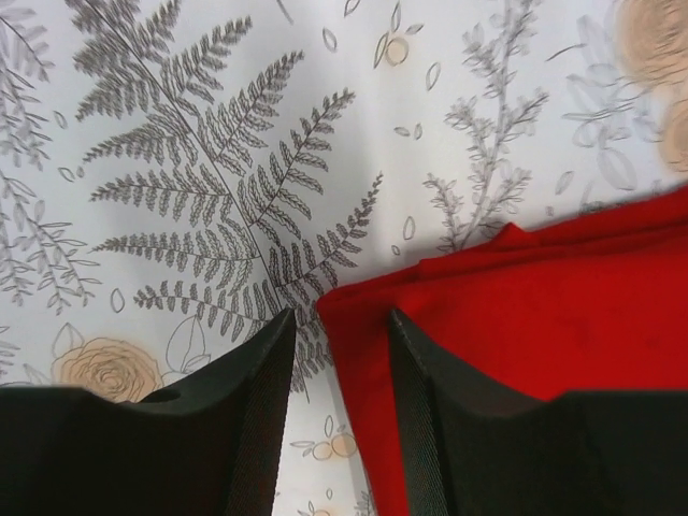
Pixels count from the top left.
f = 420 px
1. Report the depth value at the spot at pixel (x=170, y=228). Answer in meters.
0.145 m
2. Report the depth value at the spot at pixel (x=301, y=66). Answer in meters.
0.132 m
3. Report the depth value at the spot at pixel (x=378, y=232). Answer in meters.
0.153 m
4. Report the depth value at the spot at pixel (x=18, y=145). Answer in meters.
0.132 m
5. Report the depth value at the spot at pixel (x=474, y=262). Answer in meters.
0.148 m
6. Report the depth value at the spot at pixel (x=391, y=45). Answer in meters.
0.133 m
